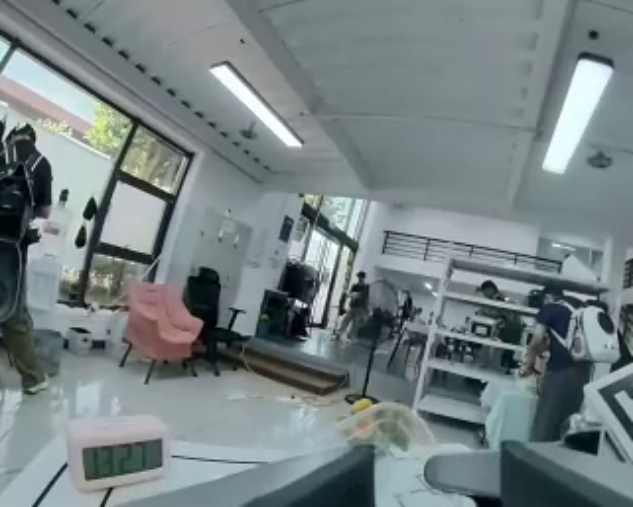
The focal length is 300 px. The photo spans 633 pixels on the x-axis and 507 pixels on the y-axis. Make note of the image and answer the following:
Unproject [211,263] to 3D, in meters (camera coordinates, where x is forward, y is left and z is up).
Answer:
(4.070, 1.346, -0.105)

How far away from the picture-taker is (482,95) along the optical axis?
2.023 meters

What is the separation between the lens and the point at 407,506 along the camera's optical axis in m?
0.339

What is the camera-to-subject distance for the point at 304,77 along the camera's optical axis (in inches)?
105.56

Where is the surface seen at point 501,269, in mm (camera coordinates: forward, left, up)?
(2785, -1960, -117)

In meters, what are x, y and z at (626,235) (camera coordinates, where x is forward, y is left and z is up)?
(2.368, -3.675, 0.422)

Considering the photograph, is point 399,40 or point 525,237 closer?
point 399,40

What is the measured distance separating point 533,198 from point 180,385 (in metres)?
4.382

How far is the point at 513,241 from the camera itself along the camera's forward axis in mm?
3932

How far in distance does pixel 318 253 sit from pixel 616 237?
459.3 cm

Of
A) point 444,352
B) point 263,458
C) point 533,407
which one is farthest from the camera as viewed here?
point 444,352

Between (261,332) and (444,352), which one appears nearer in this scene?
(444,352)

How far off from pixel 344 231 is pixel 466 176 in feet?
7.766

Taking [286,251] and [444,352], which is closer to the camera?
[444,352]

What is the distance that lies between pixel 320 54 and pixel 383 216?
3.070m

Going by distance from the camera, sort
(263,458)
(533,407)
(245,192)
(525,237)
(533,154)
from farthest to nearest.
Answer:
(245,192) > (525,237) > (533,154) > (533,407) > (263,458)

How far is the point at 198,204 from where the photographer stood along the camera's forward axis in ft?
13.968

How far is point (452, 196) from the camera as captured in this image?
11.724 ft

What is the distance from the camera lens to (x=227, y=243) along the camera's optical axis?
4.285 meters

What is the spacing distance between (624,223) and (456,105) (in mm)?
2706

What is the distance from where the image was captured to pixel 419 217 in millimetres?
4725

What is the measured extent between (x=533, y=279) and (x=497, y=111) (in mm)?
1815

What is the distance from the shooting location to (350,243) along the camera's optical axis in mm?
5078
